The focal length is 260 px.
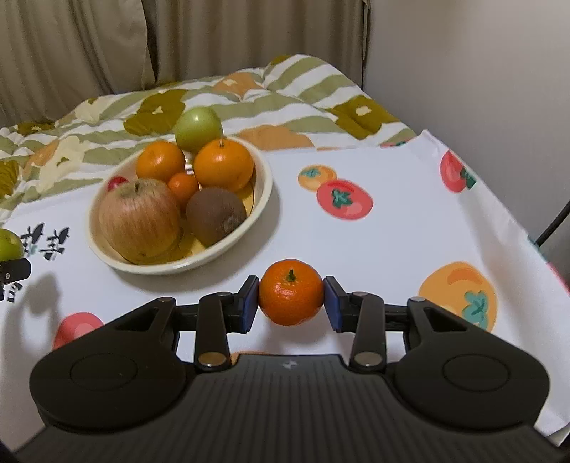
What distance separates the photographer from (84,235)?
0.239 m

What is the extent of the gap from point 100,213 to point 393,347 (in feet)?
0.824

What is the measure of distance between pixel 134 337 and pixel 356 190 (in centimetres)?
26.5

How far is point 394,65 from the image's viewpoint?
953 mm

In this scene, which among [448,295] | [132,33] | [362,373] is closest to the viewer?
[362,373]

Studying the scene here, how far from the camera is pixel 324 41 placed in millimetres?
1120

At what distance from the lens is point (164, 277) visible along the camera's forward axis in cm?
20.9

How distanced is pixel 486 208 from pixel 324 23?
126.2 centimetres

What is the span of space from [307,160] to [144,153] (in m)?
0.195

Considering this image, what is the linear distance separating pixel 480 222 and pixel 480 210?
13 mm

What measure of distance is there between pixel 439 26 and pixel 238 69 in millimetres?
934

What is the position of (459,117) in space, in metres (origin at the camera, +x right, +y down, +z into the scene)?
(0.560, -0.334, 0.694)

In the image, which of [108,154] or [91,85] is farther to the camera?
[91,85]

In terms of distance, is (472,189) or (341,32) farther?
(341,32)

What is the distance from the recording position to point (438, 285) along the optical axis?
8.02 inches

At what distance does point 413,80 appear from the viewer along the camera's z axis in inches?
34.09

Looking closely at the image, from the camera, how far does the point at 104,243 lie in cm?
20.6

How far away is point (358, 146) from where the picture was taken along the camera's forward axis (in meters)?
0.659

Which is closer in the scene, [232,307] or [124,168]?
[232,307]

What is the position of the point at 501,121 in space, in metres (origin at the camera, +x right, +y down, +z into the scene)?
(0.595, -0.274, 0.524)

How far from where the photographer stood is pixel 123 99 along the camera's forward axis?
877 millimetres

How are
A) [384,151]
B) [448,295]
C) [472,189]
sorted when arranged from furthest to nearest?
[384,151]
[472,189]
[448,295]

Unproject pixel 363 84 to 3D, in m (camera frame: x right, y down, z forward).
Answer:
(0.401, -0.724, 1.264)
